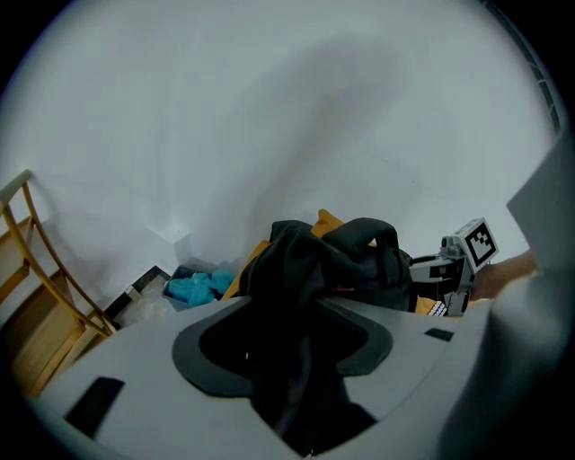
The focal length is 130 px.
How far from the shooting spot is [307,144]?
357 mm

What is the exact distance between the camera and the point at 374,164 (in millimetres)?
347

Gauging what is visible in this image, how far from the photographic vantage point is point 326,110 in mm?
302

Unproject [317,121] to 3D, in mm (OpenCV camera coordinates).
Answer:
(87, -310, 323)

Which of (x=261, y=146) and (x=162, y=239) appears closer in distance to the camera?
(x=261, y=146)

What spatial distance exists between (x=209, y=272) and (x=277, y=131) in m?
0.681

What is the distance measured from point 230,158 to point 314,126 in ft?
0.938

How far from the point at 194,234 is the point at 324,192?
1.911ft

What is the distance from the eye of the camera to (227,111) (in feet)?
1.093

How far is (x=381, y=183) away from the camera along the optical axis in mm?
366

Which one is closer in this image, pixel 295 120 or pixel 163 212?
pixel 295 120

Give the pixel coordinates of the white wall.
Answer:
(359, 99)

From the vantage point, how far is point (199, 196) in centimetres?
48.4

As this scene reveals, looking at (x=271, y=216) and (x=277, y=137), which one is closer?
(x=277, y=137)

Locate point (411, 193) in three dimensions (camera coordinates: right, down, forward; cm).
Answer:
(42.3, -12.4, 35.9)

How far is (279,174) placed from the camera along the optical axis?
1.340ft

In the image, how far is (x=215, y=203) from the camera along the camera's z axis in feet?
1.587

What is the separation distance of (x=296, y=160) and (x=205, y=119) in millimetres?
357
